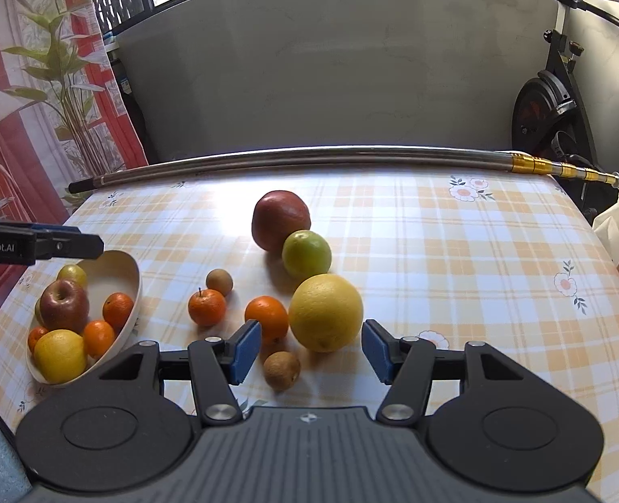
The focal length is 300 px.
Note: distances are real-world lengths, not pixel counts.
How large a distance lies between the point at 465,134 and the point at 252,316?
1427 mm

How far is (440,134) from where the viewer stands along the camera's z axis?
1277mm

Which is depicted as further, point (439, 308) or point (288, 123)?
point (288, 123)

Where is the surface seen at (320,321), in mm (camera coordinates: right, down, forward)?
(8, 47, 200)

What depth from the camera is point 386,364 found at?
0.310 ft

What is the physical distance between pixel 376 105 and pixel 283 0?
0.669 metres

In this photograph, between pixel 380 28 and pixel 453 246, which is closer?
pixel 453 246

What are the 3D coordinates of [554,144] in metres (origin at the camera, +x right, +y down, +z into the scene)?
(0.604, -0.263, 0.522)

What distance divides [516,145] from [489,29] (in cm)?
54.2

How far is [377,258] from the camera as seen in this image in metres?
0.294

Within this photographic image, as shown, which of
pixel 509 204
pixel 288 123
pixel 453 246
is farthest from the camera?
pixel 288 123

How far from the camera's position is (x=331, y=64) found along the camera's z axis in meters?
1.171

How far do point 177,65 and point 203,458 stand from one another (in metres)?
1.723

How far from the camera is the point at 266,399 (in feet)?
0.680

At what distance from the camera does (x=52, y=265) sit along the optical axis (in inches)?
15.15

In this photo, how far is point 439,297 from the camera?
0.248 metres

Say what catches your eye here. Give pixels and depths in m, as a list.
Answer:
- stem (200,291): 0.256 m
- red-green apple (64,306): 0.233 m
- kiwi (281,371): 0.200 m
- checked tablecloth (452,267): 0.268 m
- green lime (307,254): 0.261 m
- big yellow citrus (326,312): 0.200 m

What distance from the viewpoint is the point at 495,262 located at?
26.1cm
